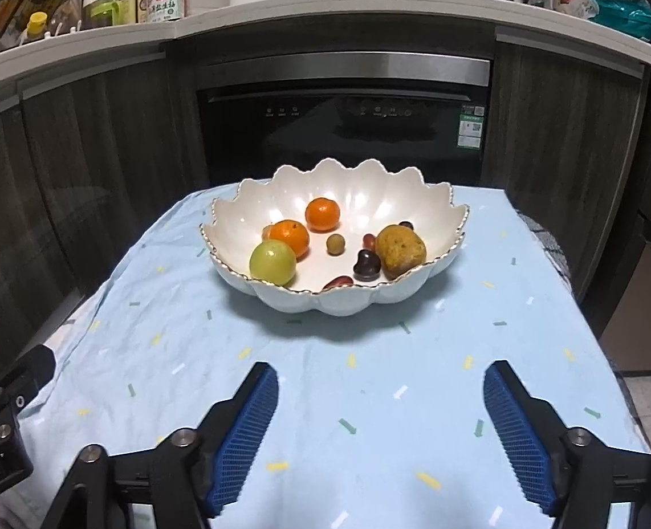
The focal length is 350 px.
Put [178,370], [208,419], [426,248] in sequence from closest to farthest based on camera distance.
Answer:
[208,419], [178,370], [426,248]

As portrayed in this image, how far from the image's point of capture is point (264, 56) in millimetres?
580

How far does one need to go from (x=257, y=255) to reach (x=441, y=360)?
0.196 metres

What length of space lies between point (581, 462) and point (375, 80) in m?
0.634

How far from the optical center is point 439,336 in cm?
29.2

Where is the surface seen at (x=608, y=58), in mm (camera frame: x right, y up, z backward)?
(486, 383, -393)

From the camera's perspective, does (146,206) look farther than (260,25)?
Yes

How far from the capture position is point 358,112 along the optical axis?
1.990 ft

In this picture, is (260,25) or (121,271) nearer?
(121,271)

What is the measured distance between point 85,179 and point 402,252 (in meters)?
0.507

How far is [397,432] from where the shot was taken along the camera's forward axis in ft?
0.722

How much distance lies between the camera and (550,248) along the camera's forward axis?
38.8 cm

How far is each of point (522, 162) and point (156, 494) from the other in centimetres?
70.1

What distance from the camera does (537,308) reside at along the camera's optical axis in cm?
29.8

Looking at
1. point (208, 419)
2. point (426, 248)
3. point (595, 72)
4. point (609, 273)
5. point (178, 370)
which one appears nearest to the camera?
point (208, 419)

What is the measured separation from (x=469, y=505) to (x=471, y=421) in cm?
6.7

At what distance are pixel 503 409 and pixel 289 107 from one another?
65.7cm

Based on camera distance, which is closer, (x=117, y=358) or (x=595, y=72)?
(x=117, y=358)

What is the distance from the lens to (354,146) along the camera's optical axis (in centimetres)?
65.0

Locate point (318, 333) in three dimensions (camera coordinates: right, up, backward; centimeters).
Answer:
(-0.7, -6.1, -31.0)

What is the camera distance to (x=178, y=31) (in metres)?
0.550

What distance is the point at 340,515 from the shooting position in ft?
0.570

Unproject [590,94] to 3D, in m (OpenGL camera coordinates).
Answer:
(0.469, 0.323, -0.449)
